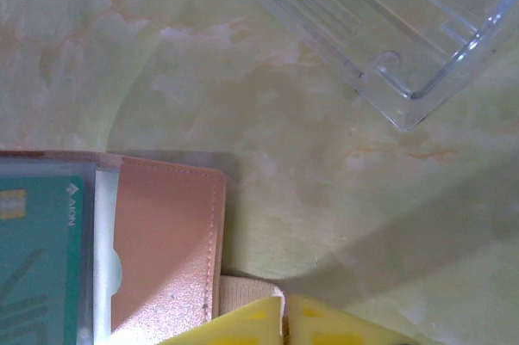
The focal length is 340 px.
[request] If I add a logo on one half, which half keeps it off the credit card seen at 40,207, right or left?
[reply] right
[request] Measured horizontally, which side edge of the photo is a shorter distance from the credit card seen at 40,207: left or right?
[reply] left
